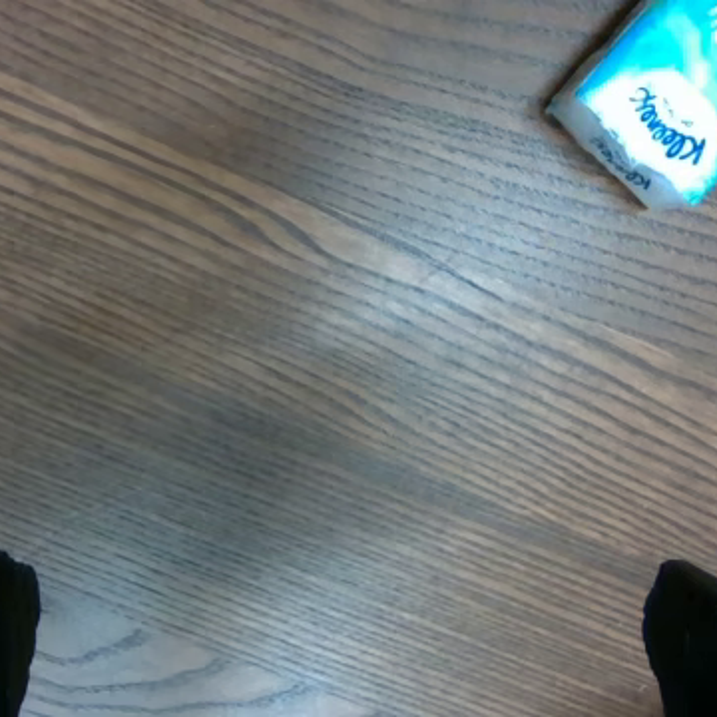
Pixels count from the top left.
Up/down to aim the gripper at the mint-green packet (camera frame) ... up
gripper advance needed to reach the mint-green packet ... 0.13 meters
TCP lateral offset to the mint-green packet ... 0.10 meters to the right
